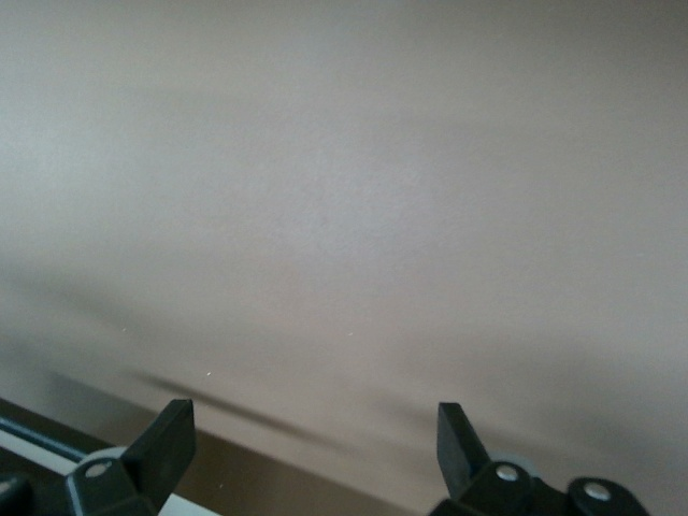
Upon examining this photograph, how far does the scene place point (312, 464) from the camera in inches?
12.33

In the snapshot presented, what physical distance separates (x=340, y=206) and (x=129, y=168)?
0.663ft

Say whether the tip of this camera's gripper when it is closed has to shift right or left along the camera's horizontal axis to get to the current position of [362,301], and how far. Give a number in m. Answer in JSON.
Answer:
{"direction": "right", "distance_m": 0.023}

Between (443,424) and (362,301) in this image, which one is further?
(362,301)

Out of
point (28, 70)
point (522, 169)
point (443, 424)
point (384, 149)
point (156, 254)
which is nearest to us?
point (443, 424)

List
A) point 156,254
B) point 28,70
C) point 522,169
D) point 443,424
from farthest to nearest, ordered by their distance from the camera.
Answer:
point 28,70, point 156,254, point 522,169, point 443,424

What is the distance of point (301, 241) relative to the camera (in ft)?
1.049

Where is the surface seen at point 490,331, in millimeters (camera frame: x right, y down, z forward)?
(97, 48, 279)

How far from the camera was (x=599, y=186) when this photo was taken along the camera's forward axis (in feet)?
0.861

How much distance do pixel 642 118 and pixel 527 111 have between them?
0.221 feet

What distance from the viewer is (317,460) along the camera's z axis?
1.024 ft

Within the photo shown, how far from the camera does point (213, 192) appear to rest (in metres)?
0.343

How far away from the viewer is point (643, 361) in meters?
0.253

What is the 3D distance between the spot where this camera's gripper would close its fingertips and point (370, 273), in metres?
0.151

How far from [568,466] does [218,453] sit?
258 millimetres

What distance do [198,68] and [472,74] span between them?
225mm

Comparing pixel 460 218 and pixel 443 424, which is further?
pixel 460 218

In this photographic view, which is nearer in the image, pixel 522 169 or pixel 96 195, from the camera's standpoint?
pixel 522 169

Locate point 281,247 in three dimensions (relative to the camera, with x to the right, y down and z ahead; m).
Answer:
(-0.051, -0.009, 0.324)

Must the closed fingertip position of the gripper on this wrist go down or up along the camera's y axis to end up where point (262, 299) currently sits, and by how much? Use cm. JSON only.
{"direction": "up", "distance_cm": 2.8}

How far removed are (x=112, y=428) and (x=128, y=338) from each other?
83mm

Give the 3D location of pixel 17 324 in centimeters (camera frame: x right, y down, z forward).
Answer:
(-32.2, 6.3, 40.4)

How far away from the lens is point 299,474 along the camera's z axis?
12.44 inches

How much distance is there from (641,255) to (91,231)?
0.435m

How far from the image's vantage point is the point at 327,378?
311 mm

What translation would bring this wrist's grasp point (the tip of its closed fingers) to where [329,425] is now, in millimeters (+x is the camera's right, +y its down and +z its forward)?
(-2, 64, 146)

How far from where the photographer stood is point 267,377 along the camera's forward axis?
325mm
